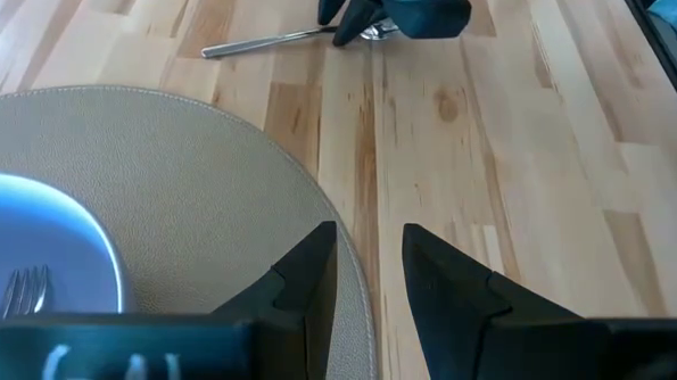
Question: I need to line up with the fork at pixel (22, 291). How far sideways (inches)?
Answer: 7.5 inches to the left

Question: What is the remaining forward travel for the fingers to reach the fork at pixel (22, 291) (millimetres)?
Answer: approximately 72 millimetres

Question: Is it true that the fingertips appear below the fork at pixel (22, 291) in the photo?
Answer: no

